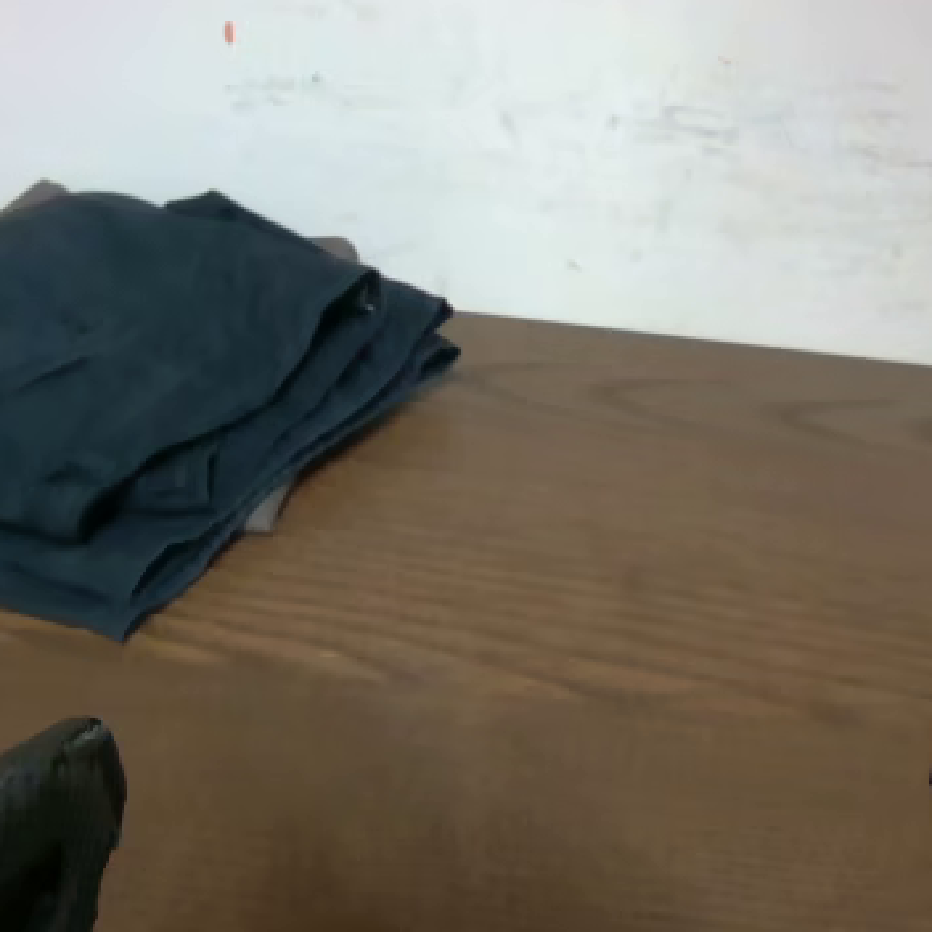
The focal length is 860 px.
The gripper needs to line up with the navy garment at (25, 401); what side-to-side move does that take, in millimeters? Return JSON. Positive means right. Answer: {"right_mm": -224}
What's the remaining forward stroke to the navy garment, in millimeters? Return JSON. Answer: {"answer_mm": 278}
